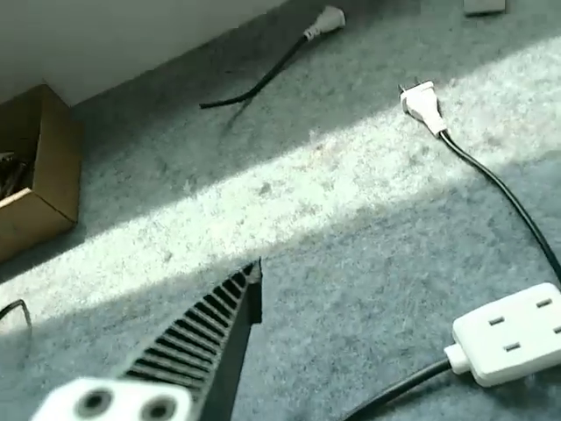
Which object lies further away from the lens, the spot at pixel 188,367 or the spot at pixel 410,393? The spot at pixel 410,393
Which is nearer to the camera, would you say: the spot at pixel 5,26 or the spot at pixel 457,281? The spot at pixel 457,281
So which is further, the spot at pixel 379,147 or the spot at pixel 252,346? The spot at pixel 379,147
From this vantage point, how far off is the spot at pixel 458,251 in inches? Round it. ~9 inches
